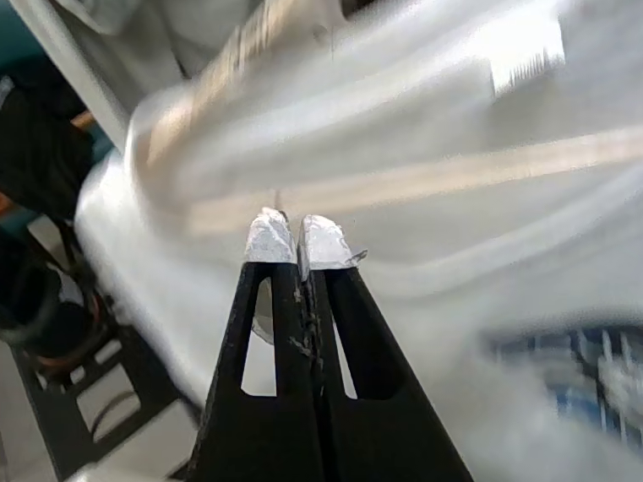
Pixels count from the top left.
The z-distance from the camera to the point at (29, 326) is 481 mm.
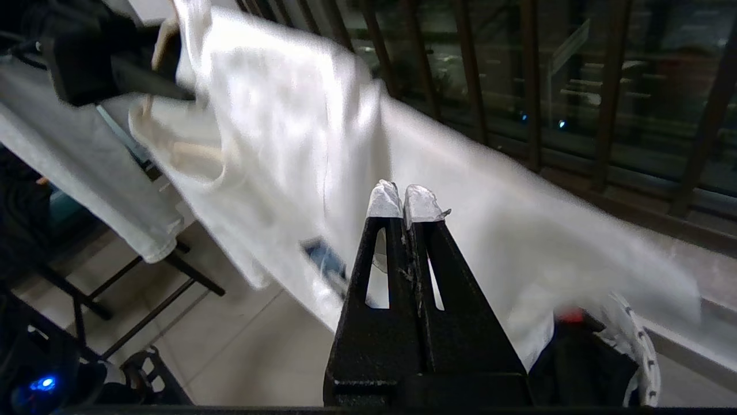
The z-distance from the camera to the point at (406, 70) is 911 mm.
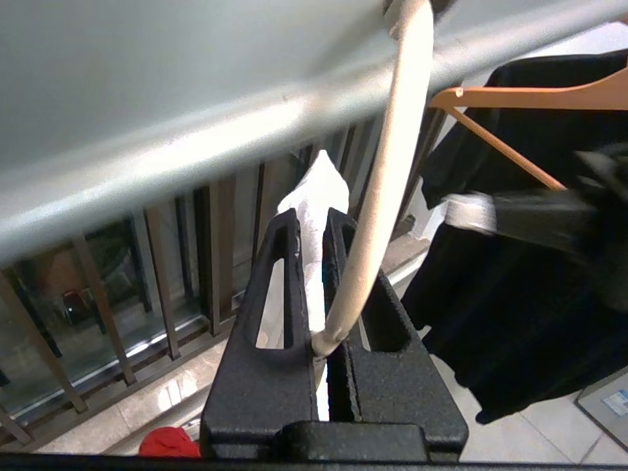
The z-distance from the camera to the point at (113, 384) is 1009 mm.
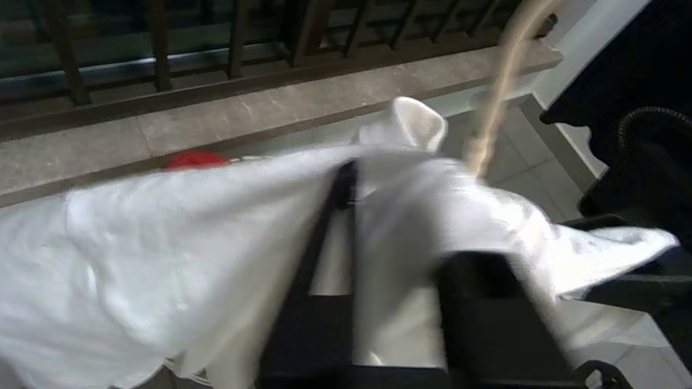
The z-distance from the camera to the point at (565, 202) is 1466 mm.
